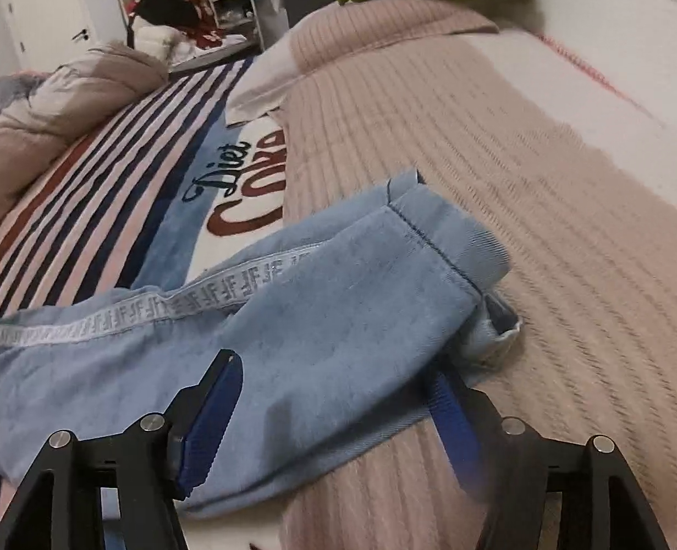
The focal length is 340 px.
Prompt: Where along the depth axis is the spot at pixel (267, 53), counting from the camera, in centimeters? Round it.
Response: 51 cm

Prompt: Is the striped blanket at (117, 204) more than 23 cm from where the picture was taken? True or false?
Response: True

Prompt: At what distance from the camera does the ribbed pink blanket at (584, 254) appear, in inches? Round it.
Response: 6 in

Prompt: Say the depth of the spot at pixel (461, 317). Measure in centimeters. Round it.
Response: 11 cm

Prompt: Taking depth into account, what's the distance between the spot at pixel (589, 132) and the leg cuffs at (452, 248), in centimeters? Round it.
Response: 23 cm

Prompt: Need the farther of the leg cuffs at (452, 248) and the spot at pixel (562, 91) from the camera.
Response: The spot at pixel (562, 91)

